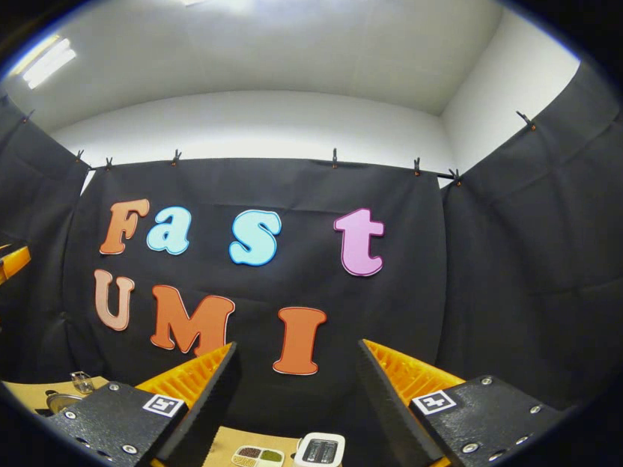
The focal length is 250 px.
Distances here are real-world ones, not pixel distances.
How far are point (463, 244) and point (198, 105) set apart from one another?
2.151 m

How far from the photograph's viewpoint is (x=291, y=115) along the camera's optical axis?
5.587 ft

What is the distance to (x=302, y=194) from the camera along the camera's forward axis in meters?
0.893

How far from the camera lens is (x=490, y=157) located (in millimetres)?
733

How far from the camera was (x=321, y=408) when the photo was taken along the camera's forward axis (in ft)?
2.134

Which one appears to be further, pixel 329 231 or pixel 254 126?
pixel 254 126

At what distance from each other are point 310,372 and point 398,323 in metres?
0.358

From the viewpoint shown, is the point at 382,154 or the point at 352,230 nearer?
the point at 352,230

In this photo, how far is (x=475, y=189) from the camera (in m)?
0.827

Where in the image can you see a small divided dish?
(258,459)

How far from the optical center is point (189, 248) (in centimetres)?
80.4

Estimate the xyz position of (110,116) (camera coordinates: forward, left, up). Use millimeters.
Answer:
(1539, 1907, 1405)

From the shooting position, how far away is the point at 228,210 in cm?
85.7

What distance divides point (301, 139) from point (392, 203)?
3.337ft

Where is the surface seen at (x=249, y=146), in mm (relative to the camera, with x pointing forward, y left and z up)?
(1585, 412, 697)

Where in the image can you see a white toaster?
(317, 459)

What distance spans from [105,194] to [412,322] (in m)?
1.514

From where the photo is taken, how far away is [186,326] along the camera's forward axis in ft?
2.278

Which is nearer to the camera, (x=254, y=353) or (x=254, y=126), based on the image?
(x=254, y=353)
